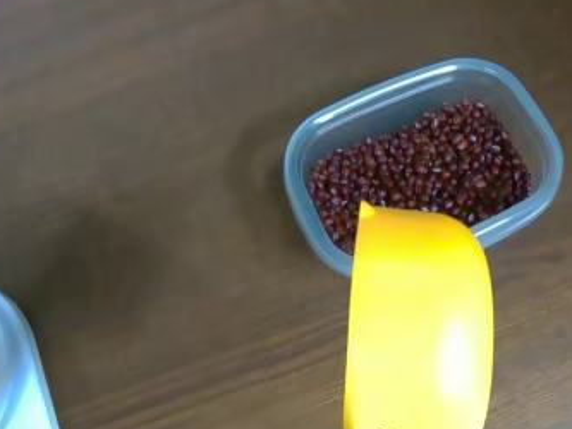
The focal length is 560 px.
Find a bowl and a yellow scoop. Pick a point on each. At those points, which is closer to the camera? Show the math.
Bowl: at (370, 115), depth: about 36.1 cm
Yellow scoop: at (419, 356), depth: about 9.4 cm
Compare the depths: 9.4 < 36.1
Answer: yellow scoop
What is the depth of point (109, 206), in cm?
41.5
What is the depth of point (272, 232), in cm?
40.3
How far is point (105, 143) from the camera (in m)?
0.434
